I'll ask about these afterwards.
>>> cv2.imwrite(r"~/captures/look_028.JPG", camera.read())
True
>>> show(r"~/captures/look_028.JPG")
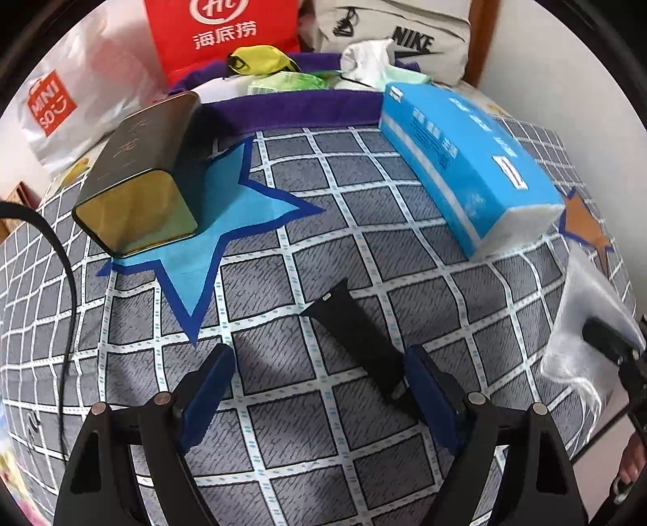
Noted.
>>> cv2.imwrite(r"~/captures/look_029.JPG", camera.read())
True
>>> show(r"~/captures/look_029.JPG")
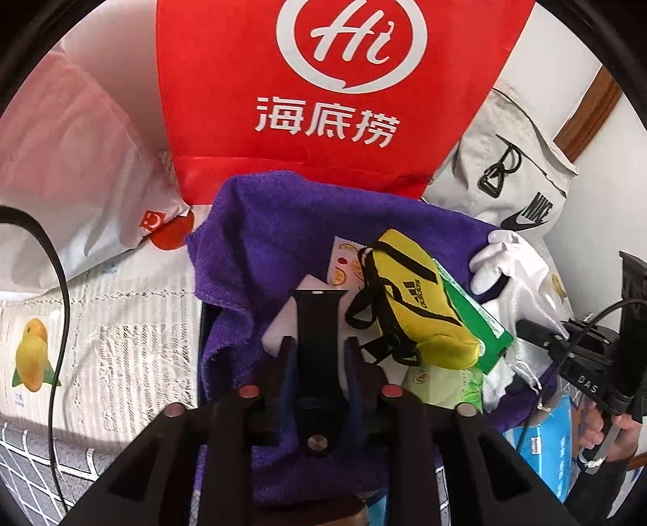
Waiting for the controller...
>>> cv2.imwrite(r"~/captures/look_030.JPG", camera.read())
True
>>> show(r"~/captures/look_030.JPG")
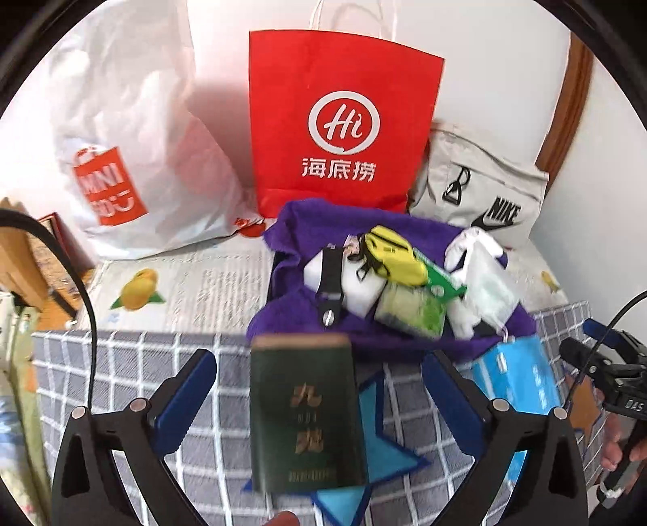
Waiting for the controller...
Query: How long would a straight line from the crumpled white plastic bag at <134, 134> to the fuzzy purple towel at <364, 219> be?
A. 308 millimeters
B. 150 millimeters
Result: A
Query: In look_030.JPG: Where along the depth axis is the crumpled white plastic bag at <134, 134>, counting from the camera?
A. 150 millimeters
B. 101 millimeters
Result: A
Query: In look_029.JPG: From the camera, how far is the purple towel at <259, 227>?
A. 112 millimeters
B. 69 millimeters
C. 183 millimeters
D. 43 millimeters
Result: C
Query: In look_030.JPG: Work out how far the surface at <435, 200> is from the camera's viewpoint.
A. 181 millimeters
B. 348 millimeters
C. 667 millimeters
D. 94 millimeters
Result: B
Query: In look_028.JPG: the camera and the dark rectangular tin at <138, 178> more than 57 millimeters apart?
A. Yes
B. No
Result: A
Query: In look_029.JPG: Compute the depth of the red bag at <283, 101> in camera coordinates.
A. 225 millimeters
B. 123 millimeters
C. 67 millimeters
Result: B
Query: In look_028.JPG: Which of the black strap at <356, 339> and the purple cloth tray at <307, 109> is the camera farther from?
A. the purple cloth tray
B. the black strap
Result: A
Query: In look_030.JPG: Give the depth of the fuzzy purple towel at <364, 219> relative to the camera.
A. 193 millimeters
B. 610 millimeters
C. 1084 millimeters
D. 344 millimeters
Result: D
